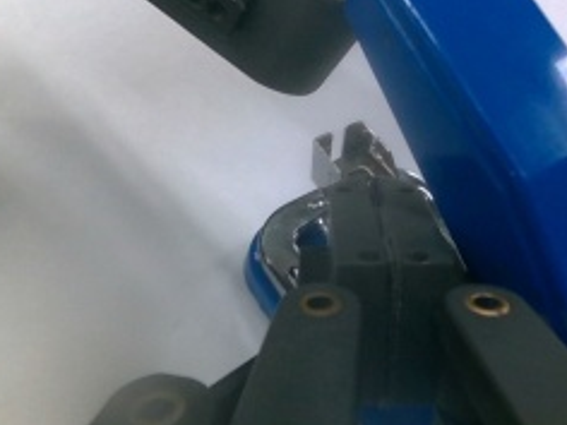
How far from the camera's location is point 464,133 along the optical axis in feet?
0.22

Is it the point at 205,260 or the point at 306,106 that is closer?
the point at 205,260

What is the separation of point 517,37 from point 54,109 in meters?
0.17

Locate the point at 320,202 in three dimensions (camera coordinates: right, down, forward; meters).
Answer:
(0.010, -0.003, 0.139)

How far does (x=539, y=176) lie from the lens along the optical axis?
0.06 meters

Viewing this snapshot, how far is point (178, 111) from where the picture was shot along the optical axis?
0.633 feet

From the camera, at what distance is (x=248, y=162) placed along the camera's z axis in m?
0.18

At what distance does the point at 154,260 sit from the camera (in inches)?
5.98

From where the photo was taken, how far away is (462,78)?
0.07 metres

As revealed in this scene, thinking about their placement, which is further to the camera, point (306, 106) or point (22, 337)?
point (306, 106)

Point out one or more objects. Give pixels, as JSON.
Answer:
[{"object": "metal channel", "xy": [342, 157]}]

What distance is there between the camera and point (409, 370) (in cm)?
7.2

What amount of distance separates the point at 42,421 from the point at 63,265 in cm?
4.3

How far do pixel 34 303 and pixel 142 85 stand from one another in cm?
9.4

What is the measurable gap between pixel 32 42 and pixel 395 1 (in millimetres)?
199

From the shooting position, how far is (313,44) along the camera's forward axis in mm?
91

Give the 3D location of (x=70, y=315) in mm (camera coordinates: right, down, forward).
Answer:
(-55, 27, 142)

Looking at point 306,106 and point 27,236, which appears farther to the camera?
point 306,106
